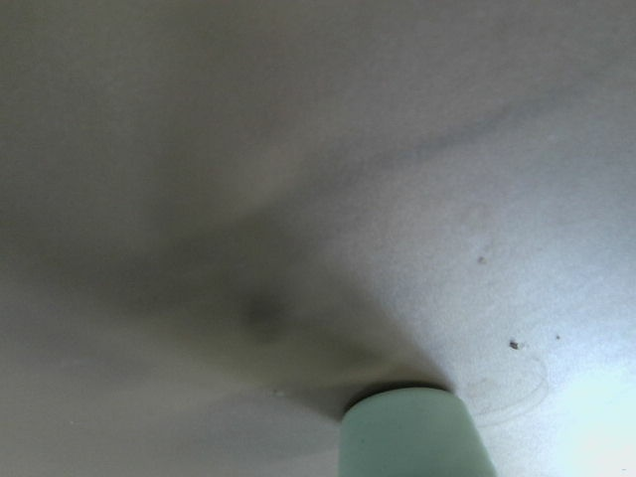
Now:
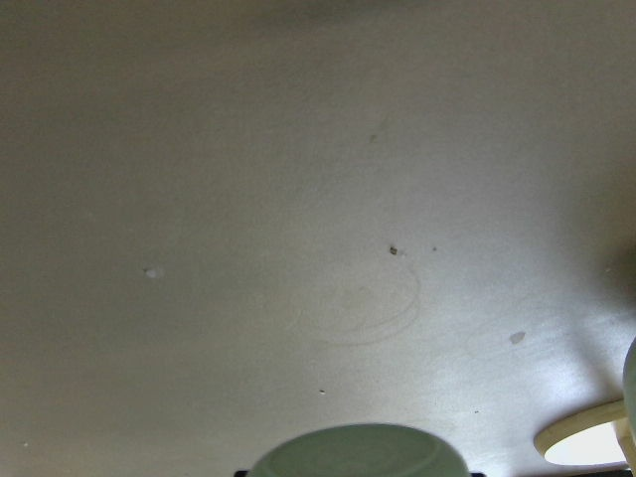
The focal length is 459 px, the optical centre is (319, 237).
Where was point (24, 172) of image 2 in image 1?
[169, 335]
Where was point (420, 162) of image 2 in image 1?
[532, 270]
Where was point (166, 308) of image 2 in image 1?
[295, 418]
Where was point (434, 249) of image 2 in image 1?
[558, 338]
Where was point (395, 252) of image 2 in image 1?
[515, 346]
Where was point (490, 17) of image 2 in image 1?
[589, 145]
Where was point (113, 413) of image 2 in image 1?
out of view
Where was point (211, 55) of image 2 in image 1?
[321, 226]
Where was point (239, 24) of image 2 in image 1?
[345, 200]
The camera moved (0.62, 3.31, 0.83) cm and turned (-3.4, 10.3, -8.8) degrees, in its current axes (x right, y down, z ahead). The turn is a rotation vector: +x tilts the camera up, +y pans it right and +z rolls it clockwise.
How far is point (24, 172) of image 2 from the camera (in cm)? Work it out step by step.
Match in image 1: (169, 335)
Lens distortion: small
Corrected for the turn = (169, 335) rotated by (3.4, -10.3, 8.8) degrees = (61, 281)
Parallax in y = 281 - 172 = 109 px
Pixels from centre = 281 - 237 = 44 px
Depth = (focal length · move down - pixels from centre · move ahead) / parallax = (459 · 3.31 - 44 · 0.83) / 109 = (1519.29 - 36.52) / 109 = 1482.77 / 109 = 13.6 cm
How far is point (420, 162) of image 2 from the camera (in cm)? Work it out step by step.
Match in image 1: (532, 270)
Lens distortion: small
Corrected for the turn = (532, 270) rotated by (3.4, -10.3, 8.8) degrees = (433, 266)
Parallax in y = 266 - 162 = 104 px
Pixels from centre = 266 - 237 = 29 px
Depth = (focal length · move down - pixels from centre · move ahead) / parallax = (459 · 3.31 - 29 · 0.83) / 104 = (1519.29 - 24.07) / 104 = 1495.22 / 104 = 14.4 cm
